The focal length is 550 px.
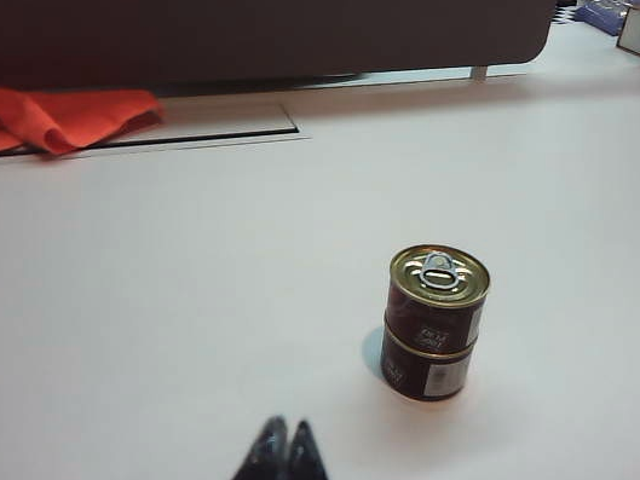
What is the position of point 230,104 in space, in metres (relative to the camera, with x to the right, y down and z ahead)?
(-0.110, -0.167, 0.677)

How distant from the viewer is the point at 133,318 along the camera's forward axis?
0.36m

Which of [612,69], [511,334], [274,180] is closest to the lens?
[511,334]

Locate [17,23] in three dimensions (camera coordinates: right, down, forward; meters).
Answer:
(-0.315, -0.227, 0.582)

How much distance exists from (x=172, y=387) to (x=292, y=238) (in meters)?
0.16

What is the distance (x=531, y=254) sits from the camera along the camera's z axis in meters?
0.44

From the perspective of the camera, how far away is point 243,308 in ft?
1.23

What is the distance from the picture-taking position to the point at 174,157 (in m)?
0.56

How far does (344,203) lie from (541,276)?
6.97 inches

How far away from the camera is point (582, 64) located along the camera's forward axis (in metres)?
0.88

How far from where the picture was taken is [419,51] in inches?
28.94

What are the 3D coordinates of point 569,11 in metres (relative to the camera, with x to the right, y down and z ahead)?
(0.563, -0.517, 1.209)

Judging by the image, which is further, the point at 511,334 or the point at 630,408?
the point at 511,334

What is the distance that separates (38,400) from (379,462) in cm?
18.6

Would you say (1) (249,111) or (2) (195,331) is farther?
(1) (249,111)

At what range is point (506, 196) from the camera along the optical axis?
51.3 cm

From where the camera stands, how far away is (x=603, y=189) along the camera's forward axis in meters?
0.53

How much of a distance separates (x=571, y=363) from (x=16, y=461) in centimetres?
31.3

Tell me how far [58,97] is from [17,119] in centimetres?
8.0

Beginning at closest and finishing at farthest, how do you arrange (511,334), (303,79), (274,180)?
(511,334)
(274,180)
(303,79)

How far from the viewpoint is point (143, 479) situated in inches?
10.74

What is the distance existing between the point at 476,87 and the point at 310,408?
0.60m

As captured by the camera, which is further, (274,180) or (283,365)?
(274,180)
